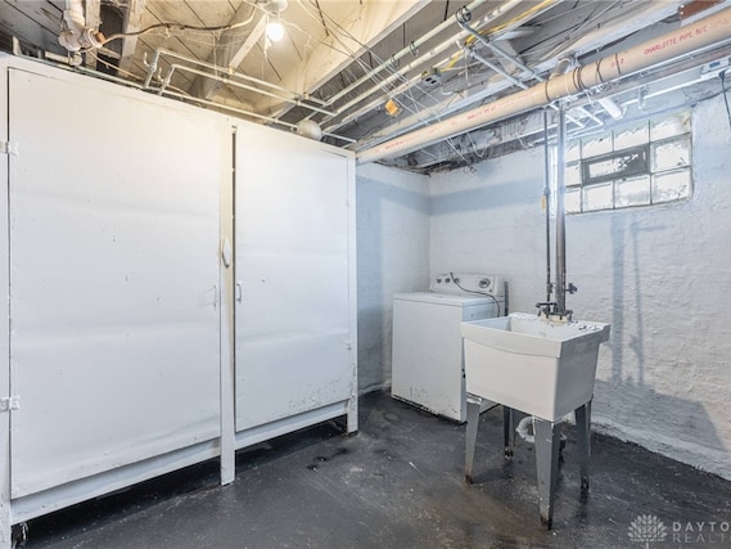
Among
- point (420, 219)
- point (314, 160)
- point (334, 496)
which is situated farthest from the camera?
point (420, 219)

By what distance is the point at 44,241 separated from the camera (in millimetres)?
1390

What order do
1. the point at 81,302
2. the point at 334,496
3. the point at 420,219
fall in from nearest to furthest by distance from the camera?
the point at 81,302, the point at 334,496, the point at 420,219

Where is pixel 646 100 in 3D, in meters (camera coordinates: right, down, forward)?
(1.72, -1.06, 2.16)

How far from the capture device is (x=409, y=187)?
11.4 ft

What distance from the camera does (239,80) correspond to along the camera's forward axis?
222cm

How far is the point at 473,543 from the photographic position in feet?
4.85

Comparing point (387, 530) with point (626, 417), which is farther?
point (626, 417)

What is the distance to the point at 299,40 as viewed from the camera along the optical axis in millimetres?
1879

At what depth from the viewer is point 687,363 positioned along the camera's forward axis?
2.12m

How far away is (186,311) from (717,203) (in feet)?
9.76

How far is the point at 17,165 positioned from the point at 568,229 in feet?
10.4

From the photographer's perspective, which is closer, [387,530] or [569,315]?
[387,530]

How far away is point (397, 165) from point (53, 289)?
9.10 ft

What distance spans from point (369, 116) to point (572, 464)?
266 centimetres

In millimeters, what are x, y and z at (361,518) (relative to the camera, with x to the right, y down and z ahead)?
(-20, 1133, 1615)

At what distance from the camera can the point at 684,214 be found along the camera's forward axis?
2130 millimetres

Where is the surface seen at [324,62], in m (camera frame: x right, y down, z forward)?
(-0.22, -1.15, 1.88)

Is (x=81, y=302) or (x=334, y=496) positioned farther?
(x=334, y=496)

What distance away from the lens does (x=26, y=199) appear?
1.36m

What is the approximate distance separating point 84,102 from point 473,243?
2.87 metres

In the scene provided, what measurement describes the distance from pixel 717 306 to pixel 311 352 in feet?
7.81

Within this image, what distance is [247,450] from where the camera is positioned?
2211mm
